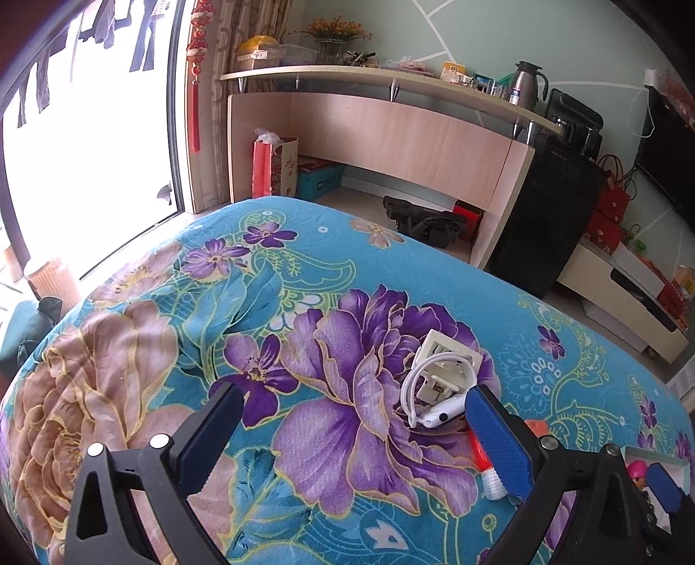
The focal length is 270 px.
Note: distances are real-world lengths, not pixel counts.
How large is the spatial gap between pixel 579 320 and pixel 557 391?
1.265 meters

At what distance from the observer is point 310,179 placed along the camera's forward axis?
1267 millimetres

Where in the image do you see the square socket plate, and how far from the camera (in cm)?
[448,360], 17.5 cm

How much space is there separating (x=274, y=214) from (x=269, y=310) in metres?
0.185

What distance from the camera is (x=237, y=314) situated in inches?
8.49

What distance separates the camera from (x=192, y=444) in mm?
65

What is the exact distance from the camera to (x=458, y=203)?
4.013 ft

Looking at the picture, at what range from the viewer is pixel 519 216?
925 mm

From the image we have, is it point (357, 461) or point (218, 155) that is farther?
point (218, 155)

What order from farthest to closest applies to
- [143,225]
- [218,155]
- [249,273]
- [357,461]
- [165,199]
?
[165,199]
[143,225]
[218,155]
[249,273]
[357,461]

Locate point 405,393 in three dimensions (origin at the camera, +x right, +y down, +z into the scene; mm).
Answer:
(36, 59, 171)

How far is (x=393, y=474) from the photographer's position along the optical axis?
148mm

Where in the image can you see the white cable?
(445,413)

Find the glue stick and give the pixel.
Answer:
[487,460]

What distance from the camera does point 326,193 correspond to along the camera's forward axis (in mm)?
1458

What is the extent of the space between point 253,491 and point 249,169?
4.575 feet

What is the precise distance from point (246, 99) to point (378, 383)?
134.4 cm

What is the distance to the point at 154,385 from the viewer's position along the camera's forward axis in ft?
0.499

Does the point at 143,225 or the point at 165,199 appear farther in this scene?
the point at 165,199

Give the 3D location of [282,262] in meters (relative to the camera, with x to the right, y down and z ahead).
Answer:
(-0.075, -0.047, 0.277)
